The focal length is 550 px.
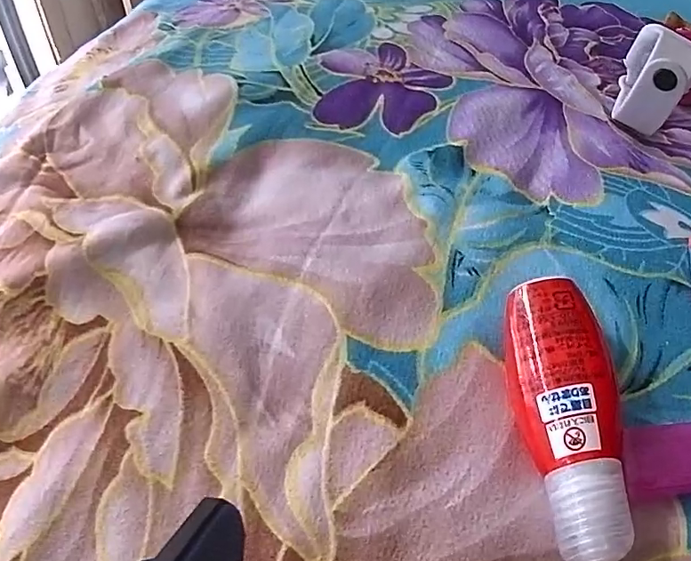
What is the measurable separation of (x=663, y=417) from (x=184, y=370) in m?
0.141

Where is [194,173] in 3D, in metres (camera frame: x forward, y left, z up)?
(0.212, 0.062, 0.043)

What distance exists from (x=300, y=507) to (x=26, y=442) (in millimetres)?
96

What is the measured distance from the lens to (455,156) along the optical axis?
208mm

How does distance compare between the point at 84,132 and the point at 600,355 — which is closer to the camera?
the point at 600,355

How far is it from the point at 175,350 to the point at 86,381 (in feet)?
0.109

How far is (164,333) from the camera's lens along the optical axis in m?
0.168

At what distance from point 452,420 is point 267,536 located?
5.8 centimetres

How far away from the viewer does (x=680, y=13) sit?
301 mm

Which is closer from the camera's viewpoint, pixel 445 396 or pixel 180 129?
pixel 445 396

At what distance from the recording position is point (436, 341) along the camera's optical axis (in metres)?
0.154

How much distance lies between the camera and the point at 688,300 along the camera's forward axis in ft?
0.506

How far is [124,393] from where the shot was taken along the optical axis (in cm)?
15.8

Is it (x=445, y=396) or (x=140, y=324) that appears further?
(x=140, y=324)

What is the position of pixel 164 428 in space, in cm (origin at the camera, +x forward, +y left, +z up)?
(14.9, 5.4, -4.1)

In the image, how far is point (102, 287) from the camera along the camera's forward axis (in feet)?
0.594

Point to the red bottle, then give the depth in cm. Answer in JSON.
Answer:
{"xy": [564, 393], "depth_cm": 12.2}

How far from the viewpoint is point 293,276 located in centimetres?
17.5
